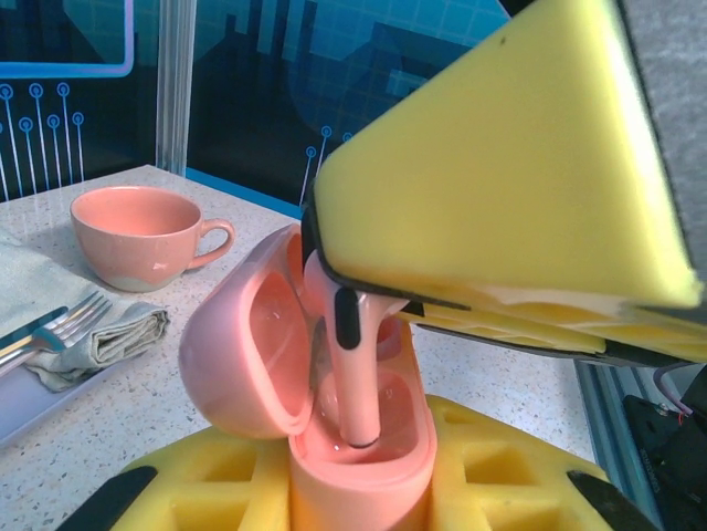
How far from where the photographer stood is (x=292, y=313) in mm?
75

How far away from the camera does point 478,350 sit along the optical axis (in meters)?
0.483

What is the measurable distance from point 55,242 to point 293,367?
517 mm

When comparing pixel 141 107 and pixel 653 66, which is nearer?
pixel 653 66

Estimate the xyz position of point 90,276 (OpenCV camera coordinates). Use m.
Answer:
(-0.269, 0.011, 0.435)

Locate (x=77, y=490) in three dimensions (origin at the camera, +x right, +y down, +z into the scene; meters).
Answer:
(-0.167, 0.136, 0.257)

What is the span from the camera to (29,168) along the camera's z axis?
1.774 feet

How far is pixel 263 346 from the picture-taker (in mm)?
62

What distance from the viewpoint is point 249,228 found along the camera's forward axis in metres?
0.610

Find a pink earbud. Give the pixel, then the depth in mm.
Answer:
[356,366], 59 mm

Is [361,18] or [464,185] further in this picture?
[361,18]

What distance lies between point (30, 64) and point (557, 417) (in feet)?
2.296

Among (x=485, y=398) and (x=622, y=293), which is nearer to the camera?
(x=622, y=293)

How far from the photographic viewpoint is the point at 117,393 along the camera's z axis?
32.3 centimetres

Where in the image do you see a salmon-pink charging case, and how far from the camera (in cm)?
[359, 470], 5.5 cm

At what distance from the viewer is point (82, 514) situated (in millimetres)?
54

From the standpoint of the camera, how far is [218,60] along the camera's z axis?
68.4cm

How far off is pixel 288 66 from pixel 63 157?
344 millimetres

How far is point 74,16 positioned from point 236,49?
216 mm
